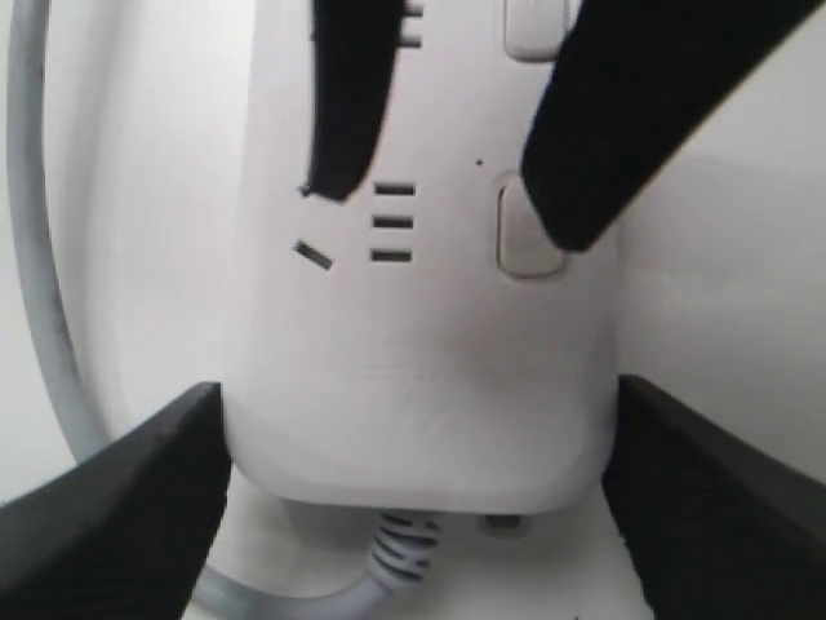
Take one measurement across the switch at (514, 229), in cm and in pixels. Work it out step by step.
Actual span ≈ 1.5 cm
Opposite edges: (499, 204), (541, 276)
Span in pixels = √((541 - 499)² + (276 - 204)²) = 83 px
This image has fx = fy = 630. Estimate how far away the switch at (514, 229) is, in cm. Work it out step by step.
Distance from the camera = focal length · actual span / span in pixels = 630 · 1.5 / 83 = 11.4 cm
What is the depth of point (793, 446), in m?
0.13
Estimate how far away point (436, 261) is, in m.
0.11
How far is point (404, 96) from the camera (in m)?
0.12
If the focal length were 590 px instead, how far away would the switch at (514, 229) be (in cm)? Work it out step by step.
Distance from the camera = focal length · actual span / span in pixels = 590 · 1.5 / 83 = 10.7 cm
